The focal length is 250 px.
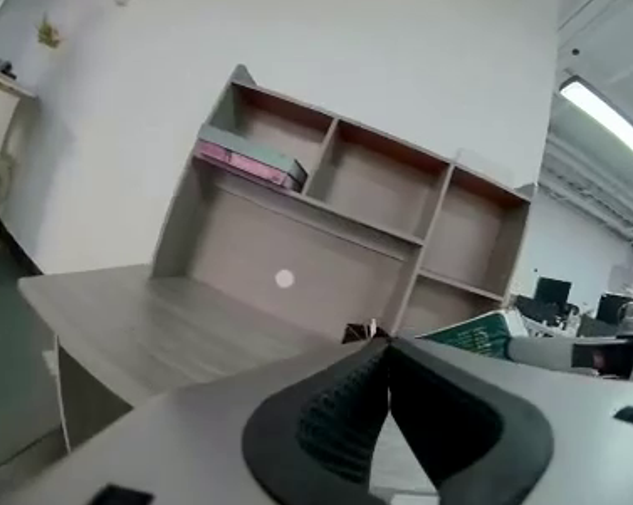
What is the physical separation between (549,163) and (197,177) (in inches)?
155.65

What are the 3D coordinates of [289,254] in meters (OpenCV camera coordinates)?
(-0.076, 0.005, 0.733)

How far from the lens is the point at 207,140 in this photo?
567 mm

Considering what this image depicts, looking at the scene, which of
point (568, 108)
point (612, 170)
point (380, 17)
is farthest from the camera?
point (612, 170)

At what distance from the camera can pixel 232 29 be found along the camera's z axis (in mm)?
717

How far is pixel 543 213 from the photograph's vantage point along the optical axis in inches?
112.07

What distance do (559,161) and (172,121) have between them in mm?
3958

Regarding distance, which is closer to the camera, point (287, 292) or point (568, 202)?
point (287, 292)

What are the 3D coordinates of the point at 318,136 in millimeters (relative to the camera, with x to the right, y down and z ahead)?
(-6, -335, 699)

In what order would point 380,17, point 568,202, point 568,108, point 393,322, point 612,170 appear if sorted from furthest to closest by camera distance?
point 568,202, point 612,170, point 568,108, point 380,17, point 393,322

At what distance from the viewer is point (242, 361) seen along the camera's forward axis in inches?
19.51

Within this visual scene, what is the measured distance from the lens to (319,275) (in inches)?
28.57

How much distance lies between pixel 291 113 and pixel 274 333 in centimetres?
58.0

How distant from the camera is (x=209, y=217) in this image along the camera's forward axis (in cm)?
75.8

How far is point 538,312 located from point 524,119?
281.1 centimetres

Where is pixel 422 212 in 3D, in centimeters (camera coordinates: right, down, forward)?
(29.3, -11.1, 65.9)

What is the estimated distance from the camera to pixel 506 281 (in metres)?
0.534

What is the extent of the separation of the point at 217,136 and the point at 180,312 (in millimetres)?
404

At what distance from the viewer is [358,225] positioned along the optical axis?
27.31 inches

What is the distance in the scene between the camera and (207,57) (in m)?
0.735

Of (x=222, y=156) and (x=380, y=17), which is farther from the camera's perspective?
(x=380, y=17)

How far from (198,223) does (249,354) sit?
0.421m

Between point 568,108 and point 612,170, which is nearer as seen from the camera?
point 568,108
